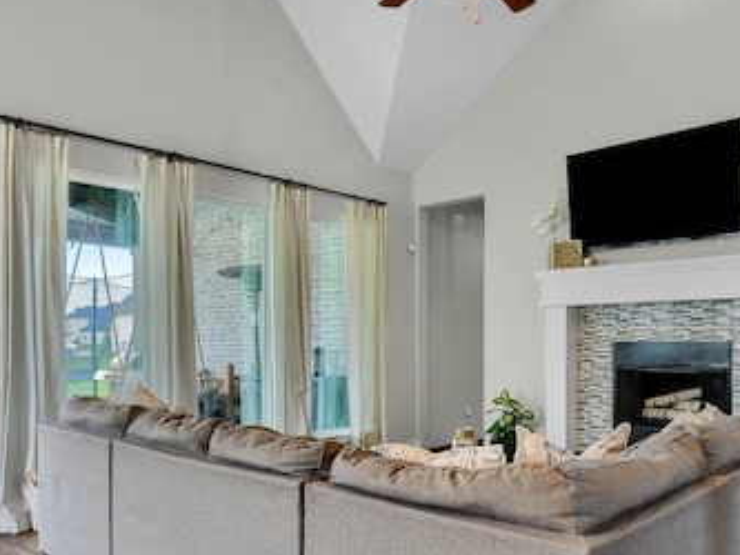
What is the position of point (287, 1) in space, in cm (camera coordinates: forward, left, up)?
(580, 64, 225)

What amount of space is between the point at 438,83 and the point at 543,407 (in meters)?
2.97

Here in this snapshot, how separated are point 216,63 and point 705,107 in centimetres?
368

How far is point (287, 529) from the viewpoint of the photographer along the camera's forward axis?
185cm

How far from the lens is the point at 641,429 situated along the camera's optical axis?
15.9ft

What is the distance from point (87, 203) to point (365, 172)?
2.56m

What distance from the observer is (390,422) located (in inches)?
253

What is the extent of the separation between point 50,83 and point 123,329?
163 centimetres

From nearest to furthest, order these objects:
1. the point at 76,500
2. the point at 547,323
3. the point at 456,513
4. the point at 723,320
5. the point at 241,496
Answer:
the point at 456,513 → the point at 241,496 → the point at 76,500 → the point at 723,320 → the point at 547,323

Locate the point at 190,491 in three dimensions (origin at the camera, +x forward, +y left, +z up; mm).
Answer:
(2251, 597, -728)

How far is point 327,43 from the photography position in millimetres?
5865

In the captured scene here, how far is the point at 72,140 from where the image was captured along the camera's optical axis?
461 centimetres

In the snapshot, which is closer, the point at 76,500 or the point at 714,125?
the point at 76,500

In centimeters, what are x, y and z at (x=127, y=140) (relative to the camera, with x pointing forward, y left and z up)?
(488, 163, 91)

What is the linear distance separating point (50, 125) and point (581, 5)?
13.4ft

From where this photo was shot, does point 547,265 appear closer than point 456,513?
No

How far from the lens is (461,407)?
7116 mm

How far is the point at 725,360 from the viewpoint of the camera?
14.6ft

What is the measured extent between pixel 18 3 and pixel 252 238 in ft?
6.99

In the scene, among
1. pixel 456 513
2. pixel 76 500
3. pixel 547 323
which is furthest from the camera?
pixel 547 323

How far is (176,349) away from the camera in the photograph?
15.9 feet

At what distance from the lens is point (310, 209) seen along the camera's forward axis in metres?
5.92

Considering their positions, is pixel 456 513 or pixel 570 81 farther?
pixel 570 81
